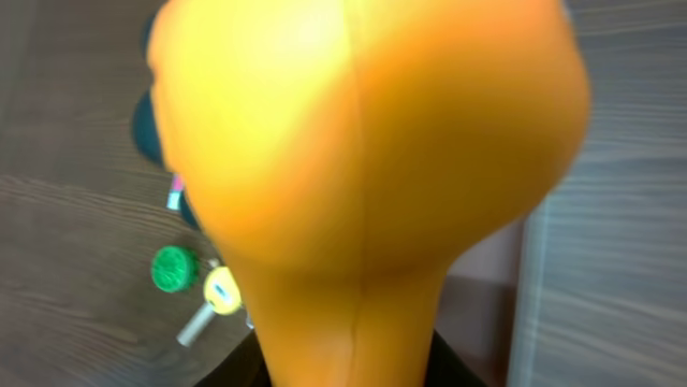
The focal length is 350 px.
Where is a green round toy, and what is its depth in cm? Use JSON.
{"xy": [175, 263], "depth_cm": 40.1}
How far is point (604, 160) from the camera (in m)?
0.280
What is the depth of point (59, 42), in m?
0.614
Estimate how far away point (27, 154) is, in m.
0.593
